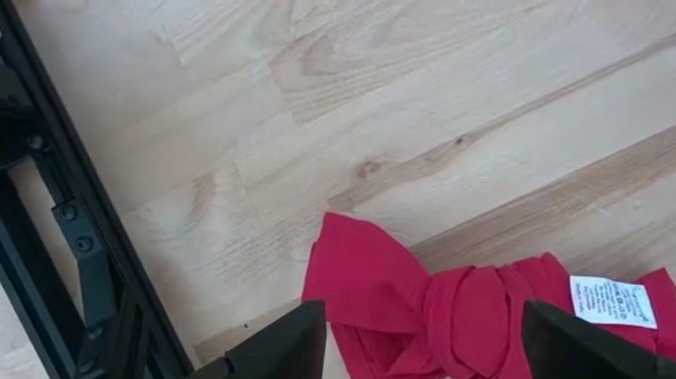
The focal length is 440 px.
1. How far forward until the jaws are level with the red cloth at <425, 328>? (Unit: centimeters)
10.4 centimeters
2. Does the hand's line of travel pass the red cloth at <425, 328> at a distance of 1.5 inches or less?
No
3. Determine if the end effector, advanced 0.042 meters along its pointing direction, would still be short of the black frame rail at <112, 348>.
Yes
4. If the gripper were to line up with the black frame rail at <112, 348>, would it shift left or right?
Left
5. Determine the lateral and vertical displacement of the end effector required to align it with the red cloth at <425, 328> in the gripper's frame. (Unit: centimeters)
0.9 centimeters to the right, then 6.3 centimeters down
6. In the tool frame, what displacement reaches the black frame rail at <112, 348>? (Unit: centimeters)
15.4 centimeters to the left, then 7.2 centimeters down, then 9.7 centimeters forward
